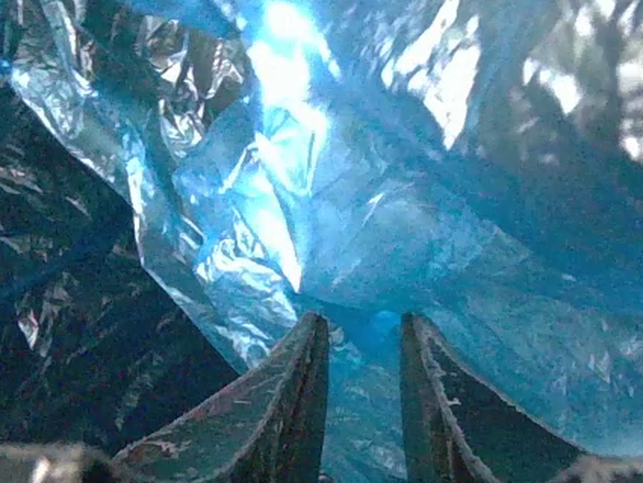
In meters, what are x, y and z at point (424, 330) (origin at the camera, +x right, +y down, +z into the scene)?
(0.020, 0.017, 0.126)

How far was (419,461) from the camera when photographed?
0.107 m

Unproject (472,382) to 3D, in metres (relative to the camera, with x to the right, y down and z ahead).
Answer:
(0.023, 0.022, 0.099)

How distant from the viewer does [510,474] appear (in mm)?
63

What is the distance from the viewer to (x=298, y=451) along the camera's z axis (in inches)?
4.07

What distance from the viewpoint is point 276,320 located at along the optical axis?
14.4 cm

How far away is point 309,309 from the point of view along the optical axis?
0.454ft

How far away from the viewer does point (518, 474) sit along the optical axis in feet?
0.207

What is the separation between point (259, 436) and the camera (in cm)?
7.9

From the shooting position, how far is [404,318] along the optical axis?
0.448ft

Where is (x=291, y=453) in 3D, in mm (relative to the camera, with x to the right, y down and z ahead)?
(-4, 31, 96)

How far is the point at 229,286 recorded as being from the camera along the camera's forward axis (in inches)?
5.61
